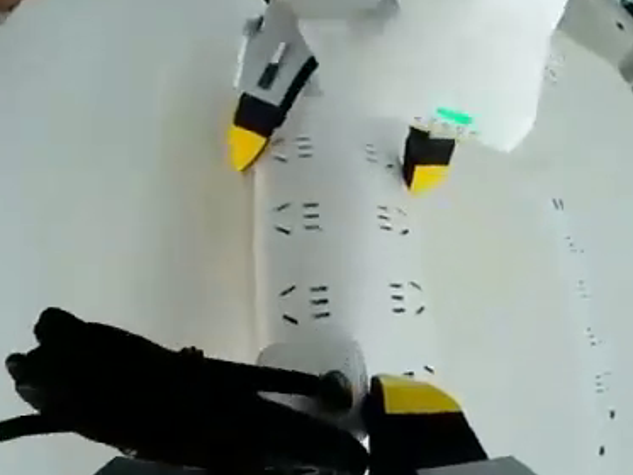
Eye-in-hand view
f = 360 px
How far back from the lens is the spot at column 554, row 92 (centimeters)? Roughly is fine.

It's about 39 cm away.

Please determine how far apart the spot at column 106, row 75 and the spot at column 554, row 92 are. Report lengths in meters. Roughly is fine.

It comes to 0.54 m.

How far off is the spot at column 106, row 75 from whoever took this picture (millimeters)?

Roughly 241 mm.

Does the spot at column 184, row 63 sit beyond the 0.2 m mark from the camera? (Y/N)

Y

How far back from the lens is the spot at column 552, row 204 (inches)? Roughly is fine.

Maybe 11 in.

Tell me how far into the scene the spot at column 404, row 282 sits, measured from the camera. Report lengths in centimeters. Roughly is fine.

Close to 19 cm.

